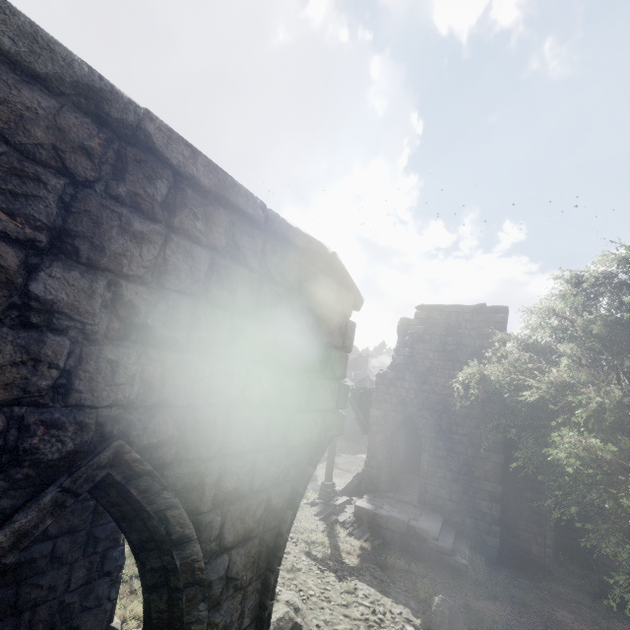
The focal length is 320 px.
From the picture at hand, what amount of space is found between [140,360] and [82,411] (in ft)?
1.37

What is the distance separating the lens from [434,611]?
7.84 m

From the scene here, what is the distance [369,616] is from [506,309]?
42.7 feet

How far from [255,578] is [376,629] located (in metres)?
7.10

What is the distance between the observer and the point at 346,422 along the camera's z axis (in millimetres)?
38125

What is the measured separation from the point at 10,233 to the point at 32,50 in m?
0.92

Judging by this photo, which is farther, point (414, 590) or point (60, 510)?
point (414, 590)

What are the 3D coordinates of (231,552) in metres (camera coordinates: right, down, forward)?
(-0.75, 2.13, 2.83)

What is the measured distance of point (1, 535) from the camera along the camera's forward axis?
58.4 inches

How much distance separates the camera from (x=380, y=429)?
53.4 ft

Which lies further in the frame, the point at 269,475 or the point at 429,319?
the point at 429,319

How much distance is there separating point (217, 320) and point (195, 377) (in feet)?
1.59

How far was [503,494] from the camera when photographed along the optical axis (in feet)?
46.9

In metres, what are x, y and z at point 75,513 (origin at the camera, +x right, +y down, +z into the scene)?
(-3.47, 2.87, 4.55)

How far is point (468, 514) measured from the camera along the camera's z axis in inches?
543

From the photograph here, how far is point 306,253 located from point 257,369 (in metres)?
1.45

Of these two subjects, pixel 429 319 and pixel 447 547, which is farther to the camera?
pixel 429 319

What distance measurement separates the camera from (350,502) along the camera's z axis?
48.5 ft

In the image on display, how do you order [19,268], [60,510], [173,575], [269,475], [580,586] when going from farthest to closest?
[580,586], [269,475], [173,575], [60,510], [19,268]

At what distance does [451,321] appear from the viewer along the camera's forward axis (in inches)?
627

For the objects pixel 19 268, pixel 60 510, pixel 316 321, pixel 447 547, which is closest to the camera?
pixel 19 268

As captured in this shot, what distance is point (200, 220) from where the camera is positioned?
2.45 m

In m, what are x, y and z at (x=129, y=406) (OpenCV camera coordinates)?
(-1.20, 0.59, 2.04)
